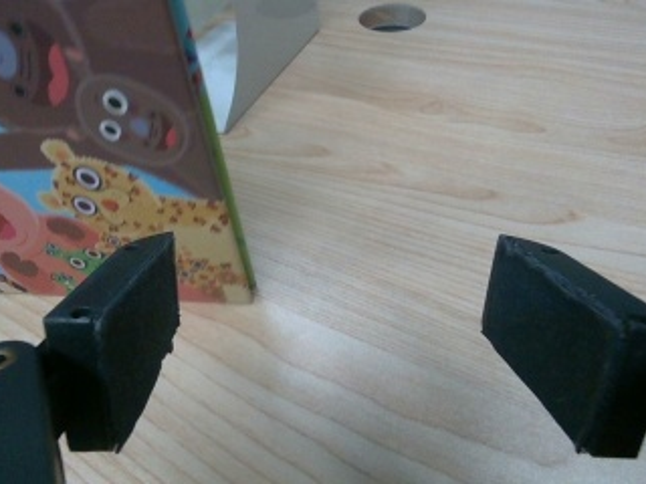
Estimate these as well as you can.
Ranking the spot at pixel x=499, y=170 and the spot at pixel x=491, y=37 by distance from the camera, which comes out farther?
Answer: Probably the spot at pixel x=491, y=37.
Ranking the spot at pixel x=558, y=283 and the spot at pixel x=443, y=400 by distance from the camera, which comes out farther?
Answer: Probably the spot at pixel x=443, y=400.
Ranking the spot at pixel x=202, y=275 and the spot at pixel x=73, y=366 by distance from the camera, which comes out farther?
Answer: Probably the spot at pixel x=202, y=275.
Depth estimate for the spot at pixel x=451, y=39, please.
Answer: Approximately 303 mm.
what is distance between the spot at pixel x=491, y=37 and the spot at pixel x=558, y=283
Answer: It's about 275 mm.
dist the spot at pixel x=202, y=275 to the spot at pixel x=73, y=366?
Answer: About 101 mm.
